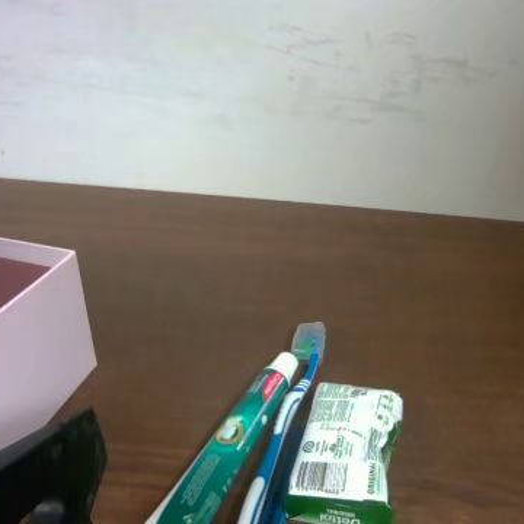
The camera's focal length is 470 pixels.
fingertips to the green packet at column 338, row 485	6.3 in
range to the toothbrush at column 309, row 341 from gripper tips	10.5 in
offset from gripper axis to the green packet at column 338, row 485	0.2 in right, 5.1 in down
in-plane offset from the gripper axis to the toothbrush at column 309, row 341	0.7 in left, 5.3 in down
